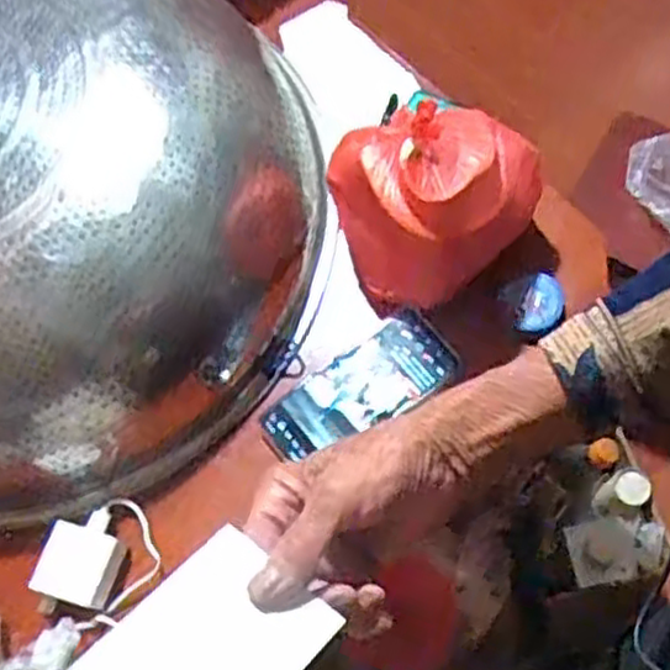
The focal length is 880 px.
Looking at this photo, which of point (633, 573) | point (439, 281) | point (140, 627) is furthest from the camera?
point (633, 573)

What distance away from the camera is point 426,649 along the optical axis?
1.19 m

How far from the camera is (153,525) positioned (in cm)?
71.7

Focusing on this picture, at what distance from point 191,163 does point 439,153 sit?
193mm

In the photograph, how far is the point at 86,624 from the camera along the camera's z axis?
67.2 centimetres

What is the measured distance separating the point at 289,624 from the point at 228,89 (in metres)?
0.52

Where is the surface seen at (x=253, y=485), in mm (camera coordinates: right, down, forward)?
(-66, 123, 720)

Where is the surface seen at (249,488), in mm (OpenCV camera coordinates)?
(-69, 125, 720)

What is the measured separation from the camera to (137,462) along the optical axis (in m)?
0.75

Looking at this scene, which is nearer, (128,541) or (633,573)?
(128,541)

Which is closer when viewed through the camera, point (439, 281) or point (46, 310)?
point (46, 310)

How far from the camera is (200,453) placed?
2.526ft

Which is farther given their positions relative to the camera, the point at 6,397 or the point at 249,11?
the point at 249,11

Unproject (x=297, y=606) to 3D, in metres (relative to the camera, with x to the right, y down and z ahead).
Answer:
(-0.017, 0.119, 0.378)

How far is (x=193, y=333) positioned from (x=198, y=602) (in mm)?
392

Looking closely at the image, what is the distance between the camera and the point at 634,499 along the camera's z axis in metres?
1.08

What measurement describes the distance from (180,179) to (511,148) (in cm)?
26.0

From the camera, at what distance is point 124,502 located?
0.72 meters

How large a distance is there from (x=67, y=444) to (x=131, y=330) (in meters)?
0.10

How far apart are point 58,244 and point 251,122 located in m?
0.20

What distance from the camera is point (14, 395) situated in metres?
0.69

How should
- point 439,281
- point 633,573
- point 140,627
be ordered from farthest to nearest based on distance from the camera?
point 633,573 → point 439,281 → point 140,627

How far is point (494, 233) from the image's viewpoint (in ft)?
2.46
